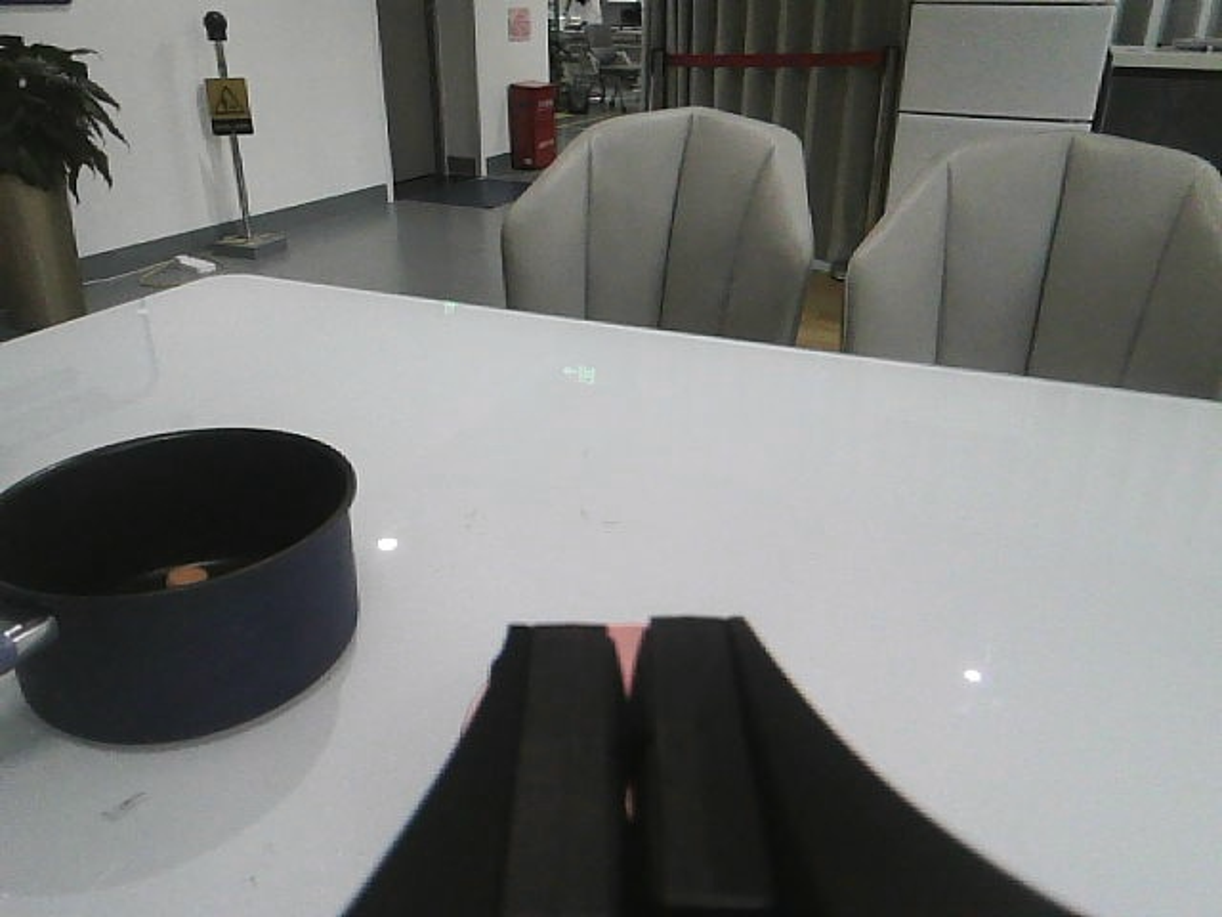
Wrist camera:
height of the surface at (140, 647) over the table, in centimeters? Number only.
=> 6.0
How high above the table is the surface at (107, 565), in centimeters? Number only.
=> 2.6
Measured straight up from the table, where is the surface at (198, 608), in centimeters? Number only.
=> 7.5
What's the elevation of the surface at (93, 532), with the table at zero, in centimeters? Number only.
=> 4.8
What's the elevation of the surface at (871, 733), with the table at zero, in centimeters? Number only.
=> 0.0
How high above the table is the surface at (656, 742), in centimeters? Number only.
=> 24.5
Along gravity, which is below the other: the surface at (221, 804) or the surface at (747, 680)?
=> surface at (221, 804)
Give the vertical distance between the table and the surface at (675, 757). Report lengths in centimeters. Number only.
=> 24.6
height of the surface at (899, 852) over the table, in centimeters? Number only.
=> 25.3
